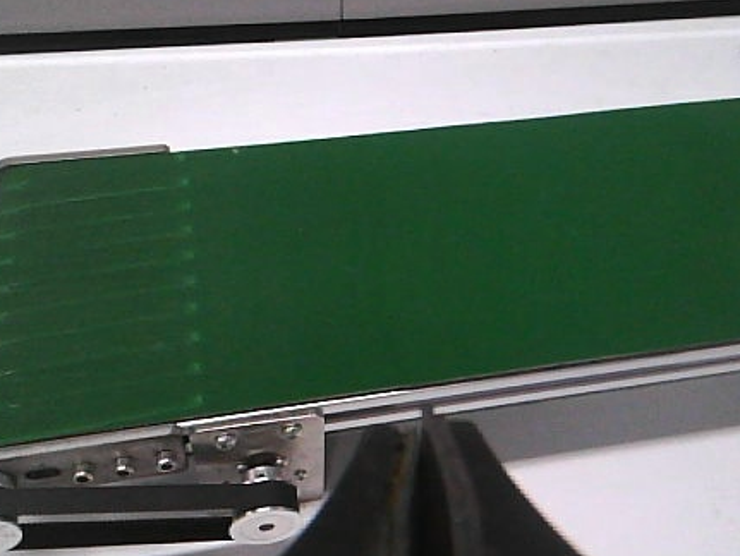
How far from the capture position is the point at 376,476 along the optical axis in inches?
4.02

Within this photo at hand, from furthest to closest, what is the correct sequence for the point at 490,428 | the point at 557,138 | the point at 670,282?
the point at 557,138, the point at 490,428, the point at 670,282

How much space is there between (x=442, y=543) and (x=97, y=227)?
12.08 inches

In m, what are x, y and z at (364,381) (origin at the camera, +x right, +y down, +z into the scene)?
(-0.002, 0.040, 0.323)

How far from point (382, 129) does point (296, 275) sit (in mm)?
197

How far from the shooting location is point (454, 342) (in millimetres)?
336

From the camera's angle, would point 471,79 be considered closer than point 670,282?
No

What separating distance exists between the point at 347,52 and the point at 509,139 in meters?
0.20

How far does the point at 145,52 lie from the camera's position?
571 mm

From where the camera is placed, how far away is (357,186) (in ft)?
1.29

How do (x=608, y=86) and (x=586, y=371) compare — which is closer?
(x=586, y=371)

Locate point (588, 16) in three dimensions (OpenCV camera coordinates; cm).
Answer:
(15.8, -19.0, 60.8)

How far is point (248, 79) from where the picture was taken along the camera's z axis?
0.56 m

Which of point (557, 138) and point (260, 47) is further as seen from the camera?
point (260, 47)

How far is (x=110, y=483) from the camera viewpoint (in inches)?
12.41

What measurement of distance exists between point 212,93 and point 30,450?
0.30 m

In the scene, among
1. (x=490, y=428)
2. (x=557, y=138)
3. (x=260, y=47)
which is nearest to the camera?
(x=490, y=428)

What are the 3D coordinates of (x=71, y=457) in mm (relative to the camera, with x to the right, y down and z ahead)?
(-105, 64, 305)

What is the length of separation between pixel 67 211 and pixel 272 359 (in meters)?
0.12

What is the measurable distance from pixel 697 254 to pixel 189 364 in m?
0.22

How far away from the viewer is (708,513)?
364 mm

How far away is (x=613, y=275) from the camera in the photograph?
1.181 feet

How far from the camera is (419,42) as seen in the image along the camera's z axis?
1.933 ft
